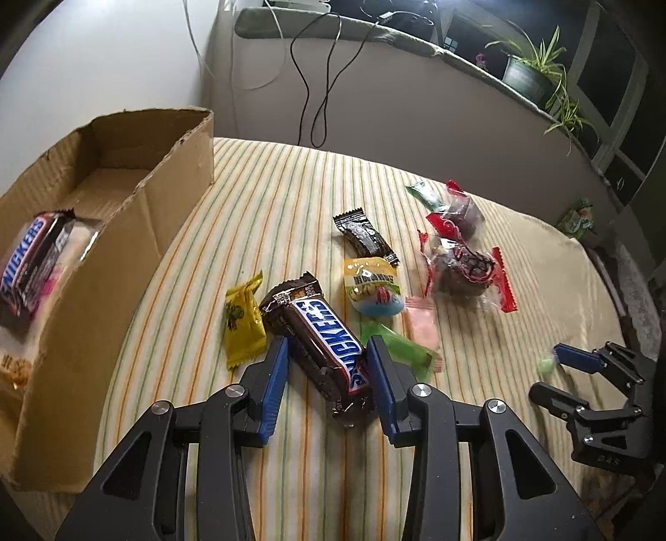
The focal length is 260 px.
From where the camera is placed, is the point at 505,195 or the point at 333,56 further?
the point at 505,195

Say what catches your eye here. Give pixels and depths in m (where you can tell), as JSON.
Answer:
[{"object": "pink packet", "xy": [423, 325], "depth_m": 0.150}, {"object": "black packet", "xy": [366, 237], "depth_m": 0.177}, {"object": "striped cloth", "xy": [291, 199], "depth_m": 0.198}, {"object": "yellow packet", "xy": [244, 320], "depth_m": 0.118}, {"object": "cardboard box", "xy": [124, 249], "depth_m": 0.091}, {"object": "green candy", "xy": [545, 366]}]

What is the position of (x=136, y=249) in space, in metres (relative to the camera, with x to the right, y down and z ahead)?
(-0.097, -0.014, 0.103)

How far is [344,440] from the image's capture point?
0.103 m

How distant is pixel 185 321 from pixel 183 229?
72 millimetres

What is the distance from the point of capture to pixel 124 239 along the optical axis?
0.293 ft

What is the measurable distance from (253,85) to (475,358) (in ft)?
2.003

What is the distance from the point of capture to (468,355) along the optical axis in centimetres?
14.8

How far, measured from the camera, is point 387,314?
5.59 inches

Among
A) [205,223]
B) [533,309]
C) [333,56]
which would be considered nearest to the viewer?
[205,223]

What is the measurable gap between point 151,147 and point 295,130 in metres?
0.424

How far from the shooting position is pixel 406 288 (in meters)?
0.170

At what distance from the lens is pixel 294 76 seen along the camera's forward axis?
1.363 feet

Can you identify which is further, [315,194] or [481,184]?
[481,184]

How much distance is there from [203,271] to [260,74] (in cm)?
51.0

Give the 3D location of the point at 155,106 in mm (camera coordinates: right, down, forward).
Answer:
(-276, -273, 271)

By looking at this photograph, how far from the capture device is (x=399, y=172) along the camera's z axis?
0.880 ft

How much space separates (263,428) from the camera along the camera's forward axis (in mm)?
66
